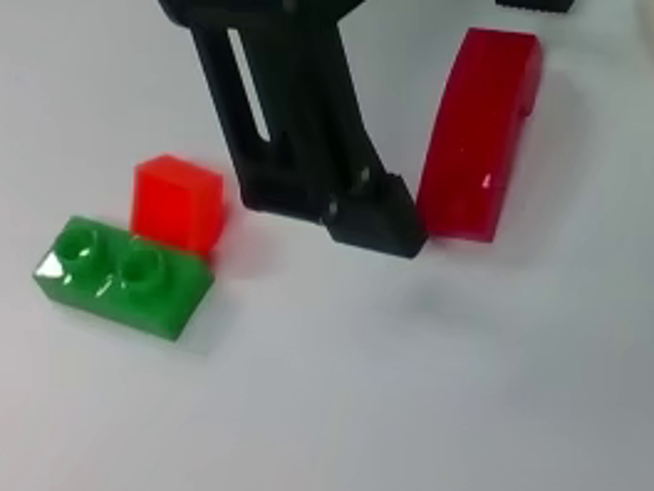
### How wide must the gripper open to fit around the small red block located at (179, 199), in meters?
0.020

### For this image, determine the depth of the small red block located at (179, 199). Report lengths in meters.
0.305

### Give me the range from the camera to the green block located at (122, 276). Report lengths in meters.
0.297

